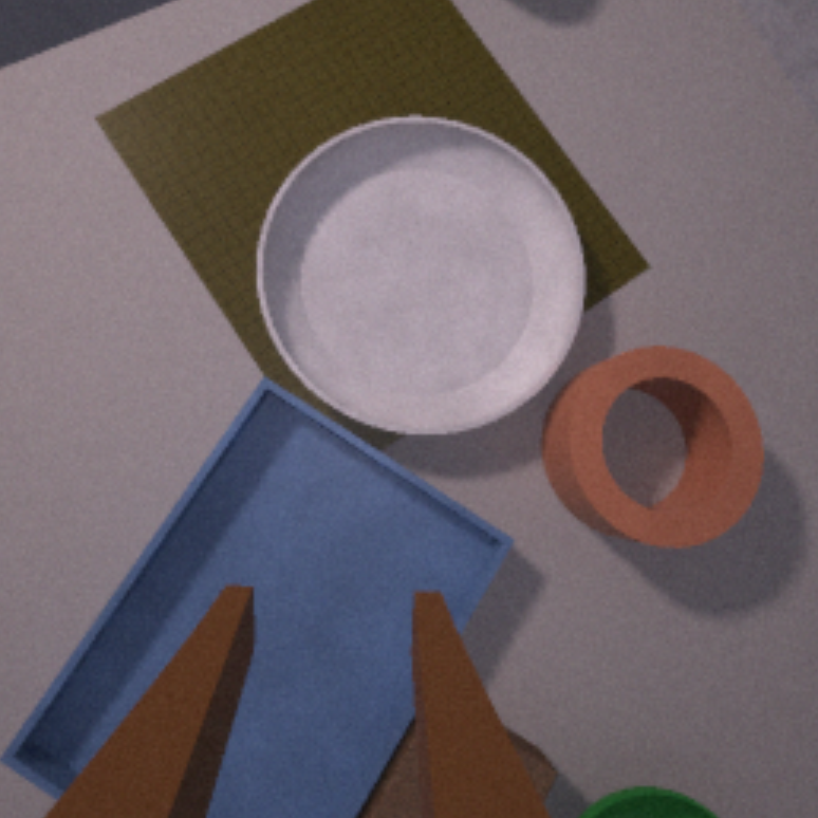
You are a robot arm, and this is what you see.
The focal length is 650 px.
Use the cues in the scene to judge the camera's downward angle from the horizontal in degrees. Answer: 81
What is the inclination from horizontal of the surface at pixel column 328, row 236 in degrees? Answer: 1
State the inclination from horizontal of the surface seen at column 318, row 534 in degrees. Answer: 0
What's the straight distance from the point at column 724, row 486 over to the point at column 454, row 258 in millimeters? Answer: 206
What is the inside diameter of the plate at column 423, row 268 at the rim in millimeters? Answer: 194
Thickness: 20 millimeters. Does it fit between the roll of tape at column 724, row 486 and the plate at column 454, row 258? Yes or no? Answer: no
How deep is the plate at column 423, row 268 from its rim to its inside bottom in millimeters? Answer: 21
